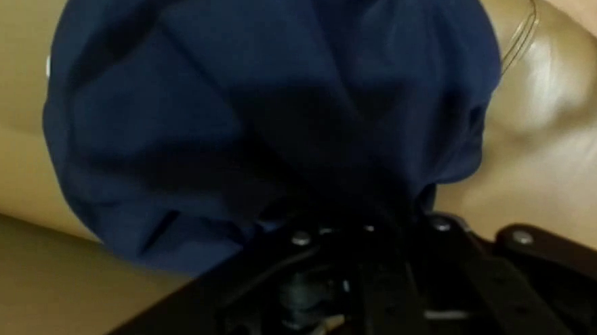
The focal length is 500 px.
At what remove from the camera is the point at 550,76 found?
0.647 meters

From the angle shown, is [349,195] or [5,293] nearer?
[349,195]

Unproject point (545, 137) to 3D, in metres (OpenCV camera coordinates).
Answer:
(0.336, -0.041, 0.683)

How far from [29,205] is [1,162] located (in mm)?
66

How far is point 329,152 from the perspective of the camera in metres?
0.125

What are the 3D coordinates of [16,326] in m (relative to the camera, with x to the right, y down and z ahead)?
(-0.288, 0.162, 0.506)

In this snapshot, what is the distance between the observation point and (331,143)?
0.408 ft

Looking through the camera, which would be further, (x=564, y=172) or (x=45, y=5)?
(x=564, y=172)

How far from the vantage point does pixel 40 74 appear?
19.26 inches

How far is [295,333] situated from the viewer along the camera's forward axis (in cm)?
12.3

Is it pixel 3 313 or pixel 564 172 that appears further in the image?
pixel 564 172

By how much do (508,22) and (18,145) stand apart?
0.583 metres

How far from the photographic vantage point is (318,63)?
4.85 inches

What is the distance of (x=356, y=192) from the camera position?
0.416 feet

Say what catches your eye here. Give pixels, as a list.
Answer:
- black clothing [274, 62]

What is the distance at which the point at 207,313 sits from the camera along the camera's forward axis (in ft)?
0.312

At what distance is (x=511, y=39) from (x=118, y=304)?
22.47 inches

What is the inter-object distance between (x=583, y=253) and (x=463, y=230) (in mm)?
26
